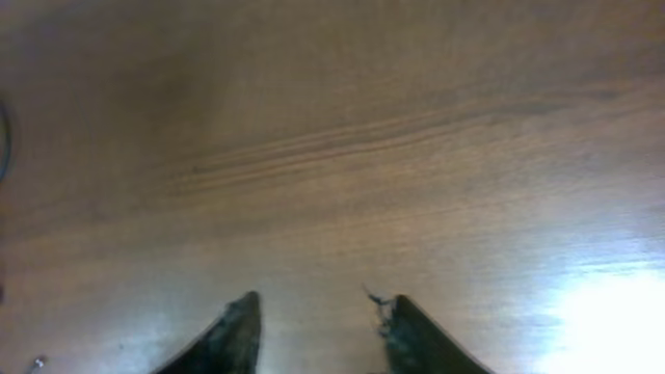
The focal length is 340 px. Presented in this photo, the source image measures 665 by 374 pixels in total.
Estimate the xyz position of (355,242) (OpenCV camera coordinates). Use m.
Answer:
(0.027, 0.059, 0.351)

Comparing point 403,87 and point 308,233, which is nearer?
point 403,87

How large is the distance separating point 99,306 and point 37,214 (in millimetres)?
157

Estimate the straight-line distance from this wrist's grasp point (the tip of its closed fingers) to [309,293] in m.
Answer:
0.288

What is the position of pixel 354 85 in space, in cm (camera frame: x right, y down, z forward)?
(2.5, -10.0, 33.7)

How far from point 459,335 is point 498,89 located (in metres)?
0.238

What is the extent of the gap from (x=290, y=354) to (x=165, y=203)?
0.762 feet

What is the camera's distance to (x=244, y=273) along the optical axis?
0.389 meters

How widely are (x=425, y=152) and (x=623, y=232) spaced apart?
18.1cm

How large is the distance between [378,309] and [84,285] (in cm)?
39.9

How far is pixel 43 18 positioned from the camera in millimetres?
432

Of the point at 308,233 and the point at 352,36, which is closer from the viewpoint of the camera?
the point at 352,36

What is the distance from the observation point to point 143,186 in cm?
41.4

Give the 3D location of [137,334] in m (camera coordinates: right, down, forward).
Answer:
(-0.252, 0.194, 0.438)

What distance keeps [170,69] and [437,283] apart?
377mm

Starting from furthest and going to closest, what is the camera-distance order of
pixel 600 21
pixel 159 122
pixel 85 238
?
pixel 85 238 → pixel 159 122 → pixel 600 21

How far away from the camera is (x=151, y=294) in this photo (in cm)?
42.7

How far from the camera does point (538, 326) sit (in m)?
0.313

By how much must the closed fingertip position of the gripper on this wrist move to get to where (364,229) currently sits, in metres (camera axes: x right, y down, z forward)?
(0.036, 0.009, 0.253)

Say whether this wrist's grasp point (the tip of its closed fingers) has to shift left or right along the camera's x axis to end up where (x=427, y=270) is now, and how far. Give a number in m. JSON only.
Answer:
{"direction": "right", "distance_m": 0.098}

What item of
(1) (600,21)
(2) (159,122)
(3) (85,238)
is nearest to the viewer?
(1) (600,21)

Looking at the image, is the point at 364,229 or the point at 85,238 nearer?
the point at 364,229

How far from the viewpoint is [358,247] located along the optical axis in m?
0.351

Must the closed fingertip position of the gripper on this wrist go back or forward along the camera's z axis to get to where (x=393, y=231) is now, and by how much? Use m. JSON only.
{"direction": "forward", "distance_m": 0.245}

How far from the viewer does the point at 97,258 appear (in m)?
0.445

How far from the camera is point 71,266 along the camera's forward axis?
1.502 feet

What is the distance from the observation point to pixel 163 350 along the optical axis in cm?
43.0
